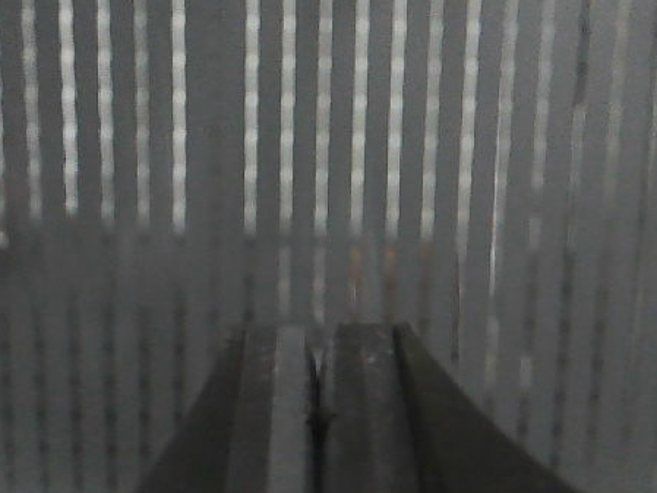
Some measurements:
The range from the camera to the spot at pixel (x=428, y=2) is 12.1 in.
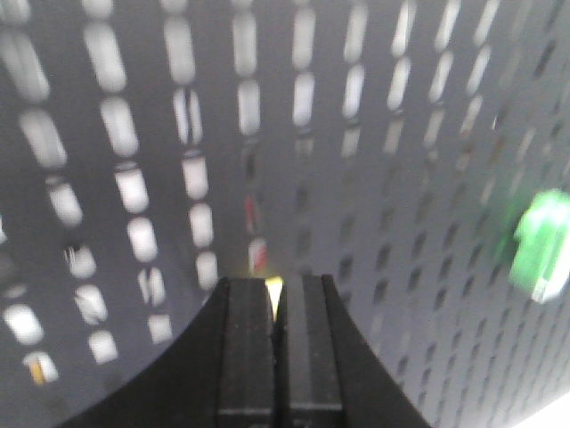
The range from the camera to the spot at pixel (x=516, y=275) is 8.1 in.
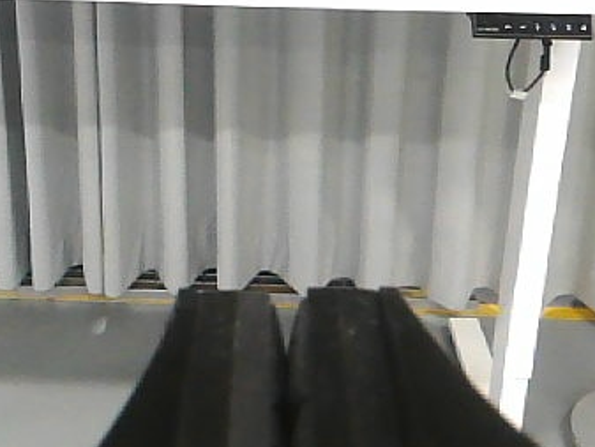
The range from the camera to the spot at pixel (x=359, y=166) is 70.8 in.
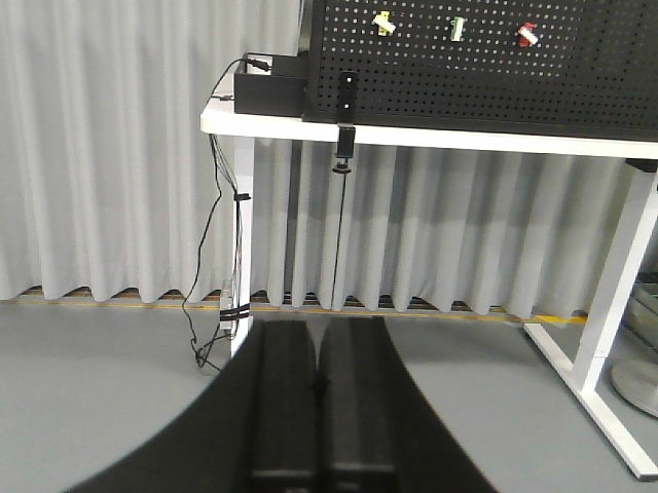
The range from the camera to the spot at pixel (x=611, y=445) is 55.5 in.
